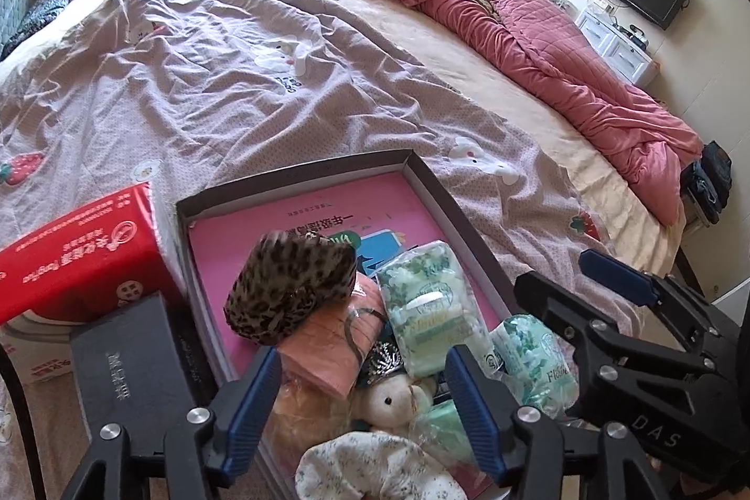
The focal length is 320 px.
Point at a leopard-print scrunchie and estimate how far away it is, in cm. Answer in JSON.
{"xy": [290, 289], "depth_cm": 16.5}
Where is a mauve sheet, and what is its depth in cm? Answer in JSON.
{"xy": [211, 74], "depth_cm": 34.5}
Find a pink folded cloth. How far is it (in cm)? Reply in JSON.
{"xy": [338, 347], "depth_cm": 17.0}
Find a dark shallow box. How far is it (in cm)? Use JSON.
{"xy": [431, 190], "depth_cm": 29.4}
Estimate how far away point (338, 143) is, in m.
0.32
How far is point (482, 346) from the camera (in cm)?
18.4
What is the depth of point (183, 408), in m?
0.13
